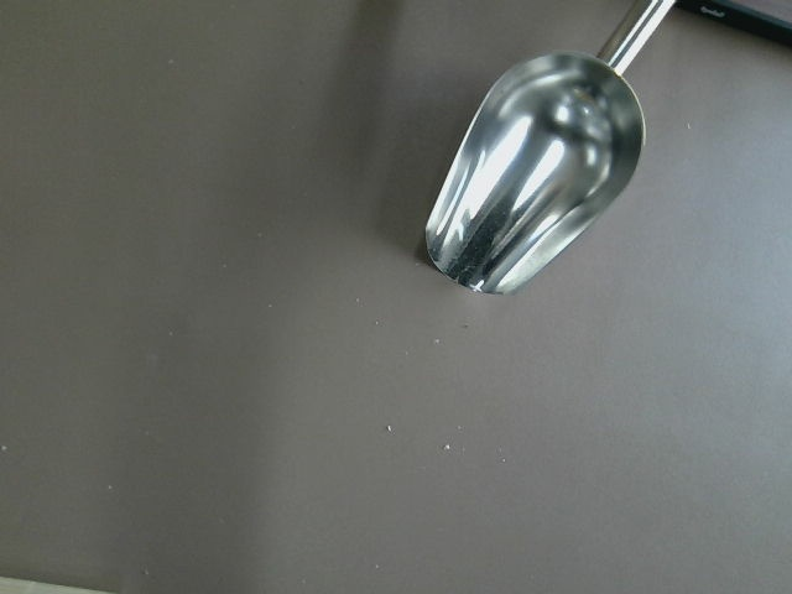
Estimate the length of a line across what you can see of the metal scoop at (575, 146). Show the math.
Physical size: about 9.7 cm
Opposite edges: (482, 102), (631, 172)
Size in the image = sqrt((631 - 482)^2 + (172 - 102)^2) = 165 px
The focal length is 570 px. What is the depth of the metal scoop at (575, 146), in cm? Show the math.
Depth = focal length * physical size / size in the image = 570 * 9.7 / 165 = 33.5 cm
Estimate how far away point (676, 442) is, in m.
0.38
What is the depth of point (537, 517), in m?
0.37
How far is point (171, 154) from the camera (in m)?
0.34
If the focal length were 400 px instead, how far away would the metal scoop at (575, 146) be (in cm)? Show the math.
Depth = focal length * physical size / size in the image = 400 * 9.7 / 165 = 23.5 cm
